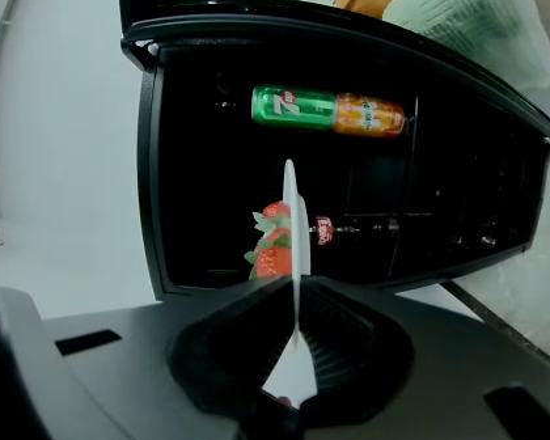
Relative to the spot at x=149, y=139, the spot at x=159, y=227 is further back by 3.4 centimeters.
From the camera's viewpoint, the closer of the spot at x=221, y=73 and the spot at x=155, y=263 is the spot at x=221, y=73.
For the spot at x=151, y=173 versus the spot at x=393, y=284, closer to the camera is the spot at x=151, y=173.
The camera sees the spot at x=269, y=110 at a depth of 20.4 centimeters.
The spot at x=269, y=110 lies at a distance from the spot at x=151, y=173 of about 15.4 centimeters.
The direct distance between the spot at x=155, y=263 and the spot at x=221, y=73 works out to 25.0 centimeters.
